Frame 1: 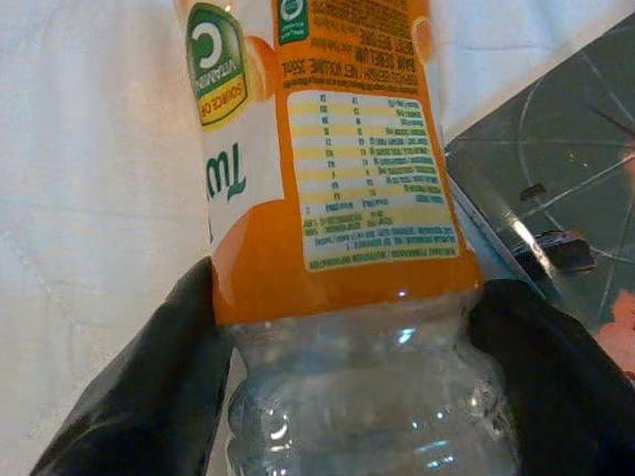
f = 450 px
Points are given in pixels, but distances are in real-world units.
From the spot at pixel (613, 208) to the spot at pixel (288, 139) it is 7.4 centimeters.
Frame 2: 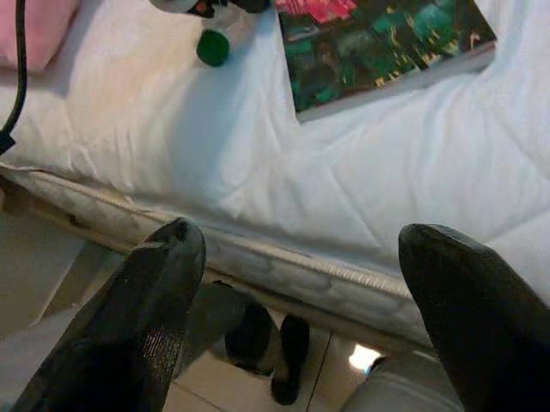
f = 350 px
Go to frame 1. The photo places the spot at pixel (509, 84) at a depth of 10.8 centimeters.
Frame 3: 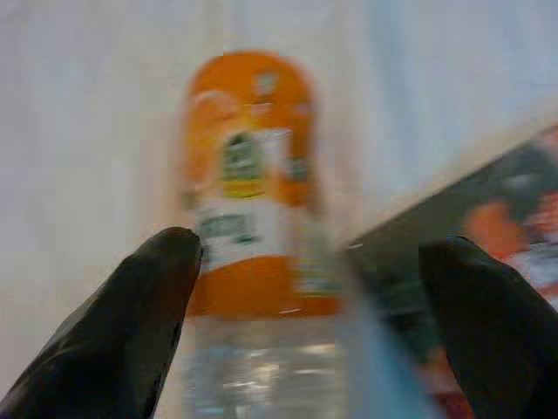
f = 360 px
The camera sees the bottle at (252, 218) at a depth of 11.4 centimeters.
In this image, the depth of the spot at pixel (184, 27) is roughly 19.1 centimeters.
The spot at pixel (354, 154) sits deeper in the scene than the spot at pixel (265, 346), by 4.8 centimeters.
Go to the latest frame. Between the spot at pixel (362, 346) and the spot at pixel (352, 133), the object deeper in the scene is the spot at pixel (352, 133).
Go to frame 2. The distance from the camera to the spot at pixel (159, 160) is 34.7 centimeters.
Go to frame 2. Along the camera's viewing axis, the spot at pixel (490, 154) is 22.0 centimeters out.
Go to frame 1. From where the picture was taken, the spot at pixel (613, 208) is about 9.7 centimeters away.
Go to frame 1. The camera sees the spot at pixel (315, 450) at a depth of 7.1 centimeters.
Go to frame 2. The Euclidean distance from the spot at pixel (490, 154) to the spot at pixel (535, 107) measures 3.9 centimeters.
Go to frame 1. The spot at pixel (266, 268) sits 7.1 centimeters from the camera.
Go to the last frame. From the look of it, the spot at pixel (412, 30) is 17.8 centimeters from the camera.
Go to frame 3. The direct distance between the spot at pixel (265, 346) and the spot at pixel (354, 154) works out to 9.1 centimeters.
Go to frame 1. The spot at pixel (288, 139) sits 7.4 centimeters from the camera.
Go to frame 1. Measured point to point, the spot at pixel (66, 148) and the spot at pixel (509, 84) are 11.7 centimeters apart.
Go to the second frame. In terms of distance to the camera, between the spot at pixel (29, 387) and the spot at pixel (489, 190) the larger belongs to the spot at pixel (489, 190).
